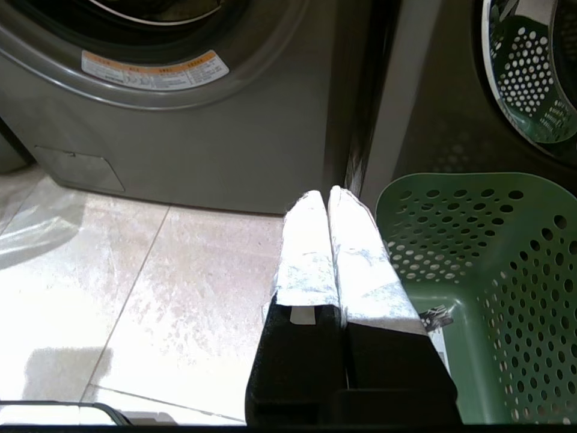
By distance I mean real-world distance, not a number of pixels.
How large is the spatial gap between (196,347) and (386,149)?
48.2cm

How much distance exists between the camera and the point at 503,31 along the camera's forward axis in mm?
412

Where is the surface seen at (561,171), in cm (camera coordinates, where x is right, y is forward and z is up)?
(39.5, 54.7, 6.5)

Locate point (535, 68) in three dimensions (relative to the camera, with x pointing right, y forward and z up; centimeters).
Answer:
(28.2, 43.2, 16.9)

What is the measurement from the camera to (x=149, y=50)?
0.594 metres

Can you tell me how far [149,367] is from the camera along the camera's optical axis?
683 mm

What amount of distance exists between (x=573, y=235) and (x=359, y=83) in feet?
1.171

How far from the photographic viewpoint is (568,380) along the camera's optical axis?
1.585 feet

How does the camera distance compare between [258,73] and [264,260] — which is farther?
[264,260]

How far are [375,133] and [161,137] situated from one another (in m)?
0.369

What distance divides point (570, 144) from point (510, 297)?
0.256 metres

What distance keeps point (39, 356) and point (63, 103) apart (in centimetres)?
45.0

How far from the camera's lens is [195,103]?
61.3cm

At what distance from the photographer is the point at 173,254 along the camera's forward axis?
809 millimetres

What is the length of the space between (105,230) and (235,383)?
17.30 inches

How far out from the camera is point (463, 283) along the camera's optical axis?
2.350ft

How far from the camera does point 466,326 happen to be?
0.705 m

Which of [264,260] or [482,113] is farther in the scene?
[264,260]

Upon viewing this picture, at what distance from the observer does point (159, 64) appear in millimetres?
604

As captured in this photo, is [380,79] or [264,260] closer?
[380,79]

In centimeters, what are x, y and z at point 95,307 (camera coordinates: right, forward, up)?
(-37.3, 74.7, -17.5)
